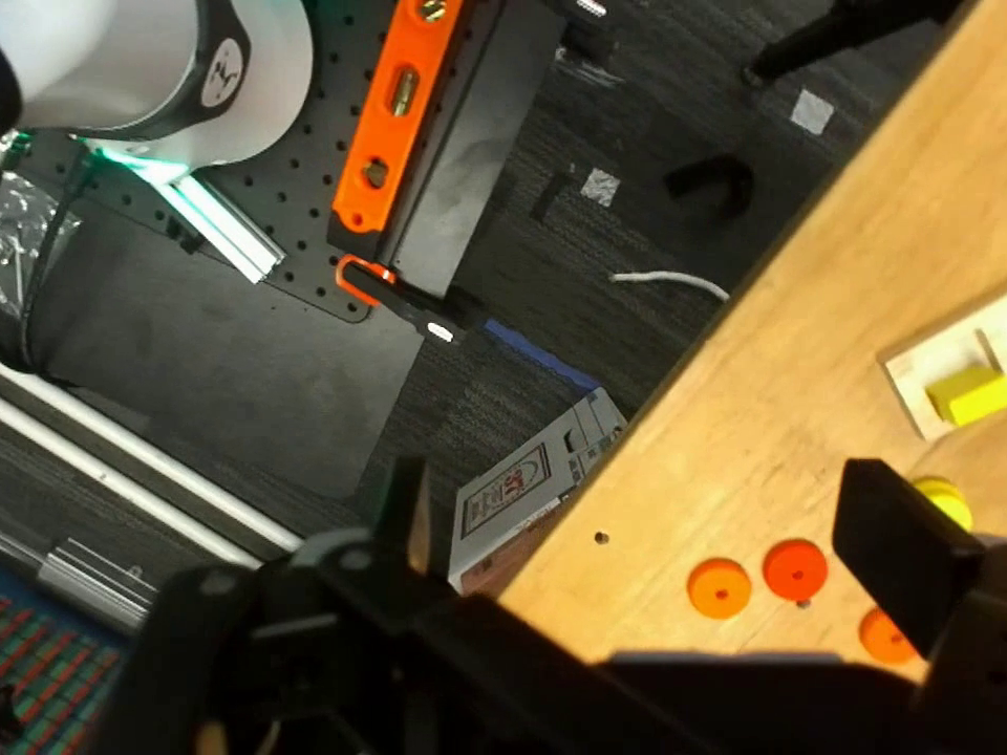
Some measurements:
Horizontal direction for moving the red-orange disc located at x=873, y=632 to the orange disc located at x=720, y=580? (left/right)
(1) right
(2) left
(2) left
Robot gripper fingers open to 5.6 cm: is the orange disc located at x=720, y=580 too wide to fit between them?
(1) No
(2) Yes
(1) No
